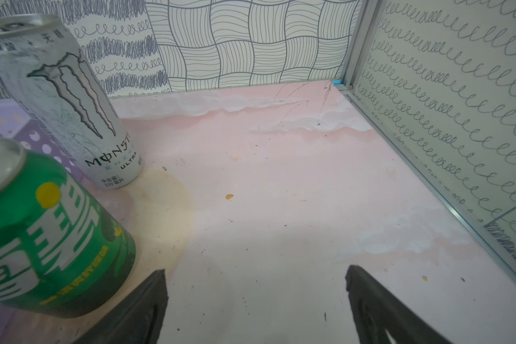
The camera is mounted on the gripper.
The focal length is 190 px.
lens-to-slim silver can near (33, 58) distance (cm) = 12.9
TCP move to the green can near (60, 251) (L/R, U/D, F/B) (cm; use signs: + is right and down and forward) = -10.6, -0.4, 1.1
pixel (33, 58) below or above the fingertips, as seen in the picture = above
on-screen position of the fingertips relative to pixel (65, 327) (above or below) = above
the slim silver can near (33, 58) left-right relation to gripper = left
